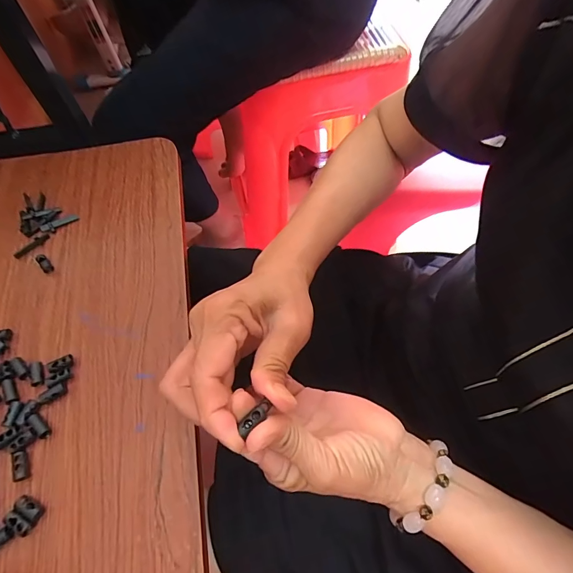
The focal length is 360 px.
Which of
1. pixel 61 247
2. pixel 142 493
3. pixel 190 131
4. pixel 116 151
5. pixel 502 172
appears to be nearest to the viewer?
pixel 502 172

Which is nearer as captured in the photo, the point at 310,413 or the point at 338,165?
the point at 310,413

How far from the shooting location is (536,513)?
238mm

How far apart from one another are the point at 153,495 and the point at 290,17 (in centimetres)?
54.7

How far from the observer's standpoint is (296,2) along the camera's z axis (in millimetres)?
462

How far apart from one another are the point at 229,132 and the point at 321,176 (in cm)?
58.7

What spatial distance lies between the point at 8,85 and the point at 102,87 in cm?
109.2

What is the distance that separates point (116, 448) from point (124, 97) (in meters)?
0.491

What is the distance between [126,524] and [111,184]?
1.042 ft

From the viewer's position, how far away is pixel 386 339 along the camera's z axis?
402 millimetres

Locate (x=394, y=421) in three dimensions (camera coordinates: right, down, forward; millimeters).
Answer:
(75, 94, 253)

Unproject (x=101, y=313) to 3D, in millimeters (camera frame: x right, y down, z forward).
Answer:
(-163, 24, 320)

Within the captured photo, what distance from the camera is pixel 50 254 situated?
353mm

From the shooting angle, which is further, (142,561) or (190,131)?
(190,131)

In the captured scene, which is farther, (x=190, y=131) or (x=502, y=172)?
(x=190, y=131)

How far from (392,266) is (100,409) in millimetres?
375

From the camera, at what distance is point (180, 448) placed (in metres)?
0.269

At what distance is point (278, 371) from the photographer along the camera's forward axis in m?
0.219

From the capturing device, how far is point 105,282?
1.098 feet

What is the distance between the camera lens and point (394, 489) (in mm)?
224

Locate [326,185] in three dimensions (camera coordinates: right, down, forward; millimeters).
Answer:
(35, -90, 325)

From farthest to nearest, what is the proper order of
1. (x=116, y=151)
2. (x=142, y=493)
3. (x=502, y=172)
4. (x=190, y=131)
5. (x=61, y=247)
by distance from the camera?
1. (x=190, y=131)
2. (x=116, y=151)
3. (x=61, y=247)
4. (x=142, y=493)
5. (x=502, y=172)

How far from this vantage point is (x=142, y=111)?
1.820 ft
